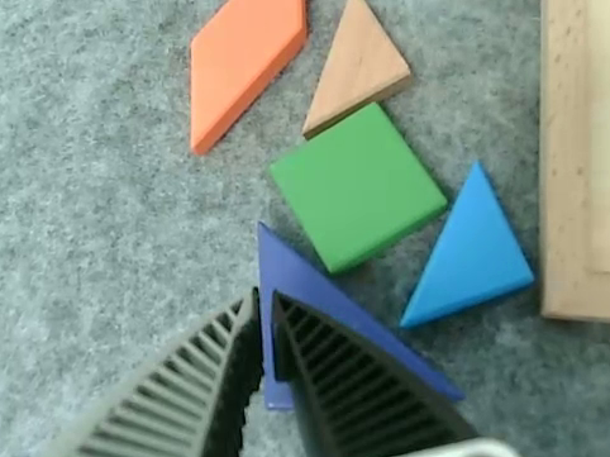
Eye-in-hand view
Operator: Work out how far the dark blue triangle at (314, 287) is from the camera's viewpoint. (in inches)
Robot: 5.4 inches from the camera.
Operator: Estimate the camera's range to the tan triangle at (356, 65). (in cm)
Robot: I'd estimate 16.0 centimetres.
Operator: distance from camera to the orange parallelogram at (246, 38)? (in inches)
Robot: That's 6.7 inches.
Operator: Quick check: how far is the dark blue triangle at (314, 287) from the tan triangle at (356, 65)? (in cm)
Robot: About 6.5 centimetres.
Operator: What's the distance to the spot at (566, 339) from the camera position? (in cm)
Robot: 14.3 centimetres or so.
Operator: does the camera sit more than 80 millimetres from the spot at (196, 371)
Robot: Yep.
